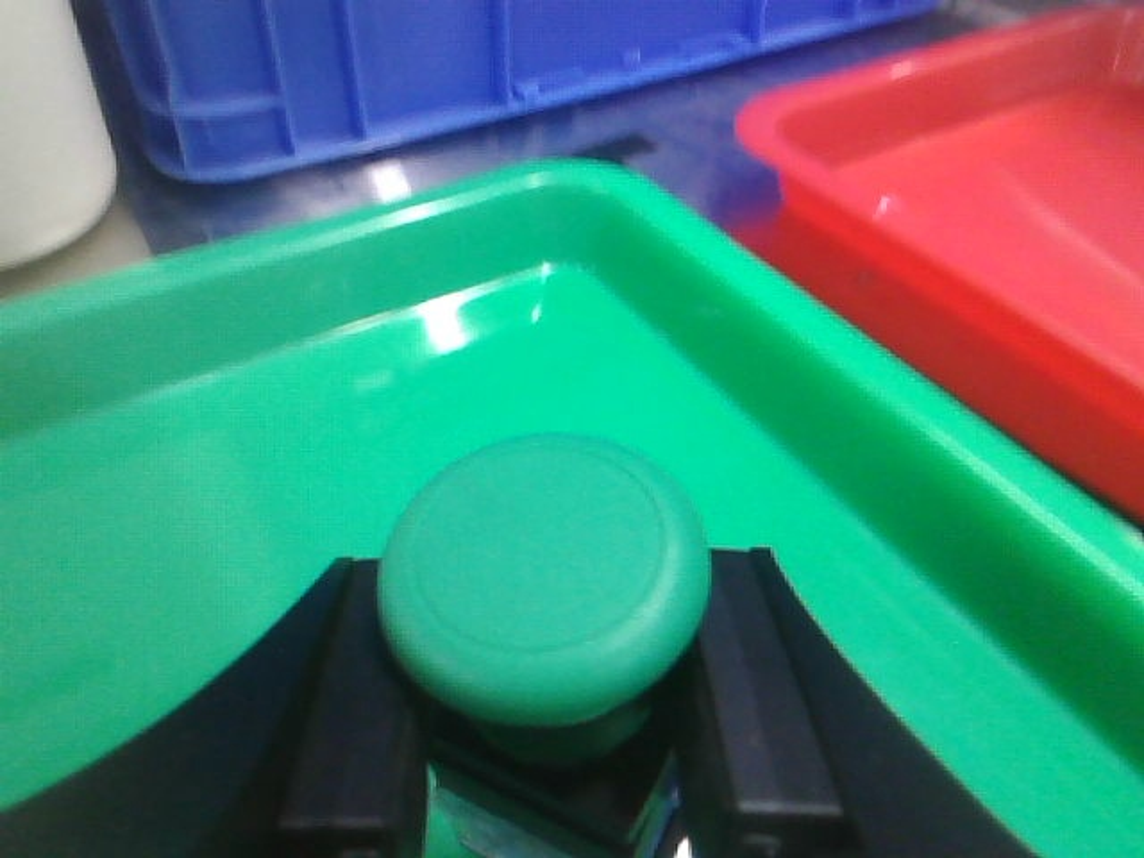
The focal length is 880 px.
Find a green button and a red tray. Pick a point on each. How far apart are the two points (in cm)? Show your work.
Green button: pixel (546, 580), depth ≈ 9.5 cm
Red tray: pixel (967, 170), depth ≈ 34.8 cm
Gap across the image ≈ 19.6 cm
Depth gap = 34.8 − 9.5 = 25.3 cm
Total distance = √(gap across the image² + depth gap²) = √(19.6² + 25.3²) = 32.0 cm
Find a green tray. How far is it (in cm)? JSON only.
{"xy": [227, 412], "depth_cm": 24.6}
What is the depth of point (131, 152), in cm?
34.9
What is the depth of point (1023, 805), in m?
0.168
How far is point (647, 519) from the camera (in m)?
0.100
